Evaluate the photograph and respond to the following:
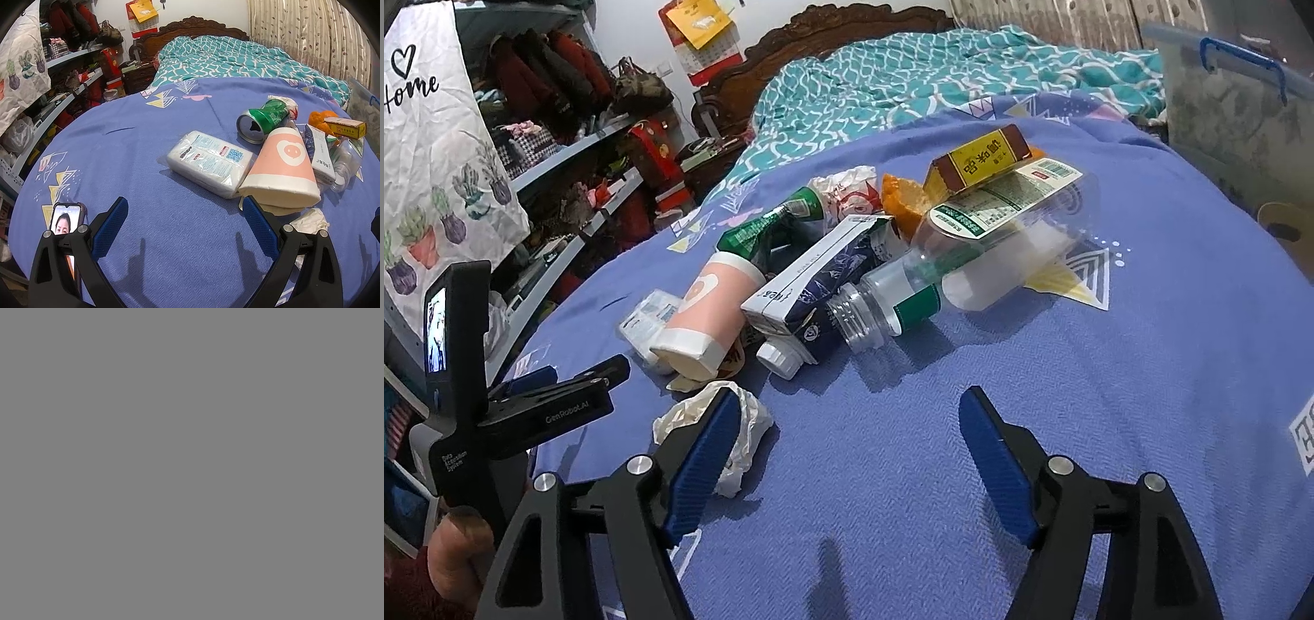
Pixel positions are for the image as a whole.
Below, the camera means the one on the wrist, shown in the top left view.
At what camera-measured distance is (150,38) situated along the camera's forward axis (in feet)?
4.881

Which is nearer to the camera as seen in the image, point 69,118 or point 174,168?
point 174,168

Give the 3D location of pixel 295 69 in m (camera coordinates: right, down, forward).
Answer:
(0.803, -0.660, 0.687)

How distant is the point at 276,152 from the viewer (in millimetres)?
136

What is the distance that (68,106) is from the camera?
0.912m

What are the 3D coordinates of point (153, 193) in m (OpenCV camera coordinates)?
(-0.043, 0.045, 0.185)

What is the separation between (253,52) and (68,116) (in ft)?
6.801

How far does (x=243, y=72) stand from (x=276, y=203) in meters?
0.760

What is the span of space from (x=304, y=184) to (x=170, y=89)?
487mm

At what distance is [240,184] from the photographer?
0.493 ft

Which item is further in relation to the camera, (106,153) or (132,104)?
(132,104)

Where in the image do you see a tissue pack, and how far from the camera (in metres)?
(209, 164), 0.164 metres

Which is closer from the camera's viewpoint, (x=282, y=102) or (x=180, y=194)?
(x=180, y=194)

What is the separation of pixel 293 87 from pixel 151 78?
159.5cm

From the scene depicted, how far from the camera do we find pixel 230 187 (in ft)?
0.481

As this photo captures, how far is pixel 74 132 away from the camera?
1.107 feet

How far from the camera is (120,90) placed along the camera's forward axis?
1.659 meters

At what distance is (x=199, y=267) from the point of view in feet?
0.386

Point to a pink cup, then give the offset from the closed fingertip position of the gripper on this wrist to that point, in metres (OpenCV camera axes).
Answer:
(282, 166), offset (0.096, -0.028, -0.008)
